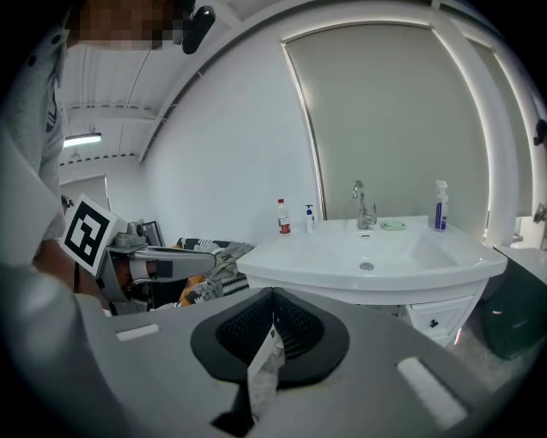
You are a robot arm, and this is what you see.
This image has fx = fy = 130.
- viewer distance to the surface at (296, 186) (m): 0.810
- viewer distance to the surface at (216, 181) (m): 1.141
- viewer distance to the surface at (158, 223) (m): 2.412
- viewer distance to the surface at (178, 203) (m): 1.640
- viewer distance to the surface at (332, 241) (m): 0.544
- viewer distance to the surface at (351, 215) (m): 0.838
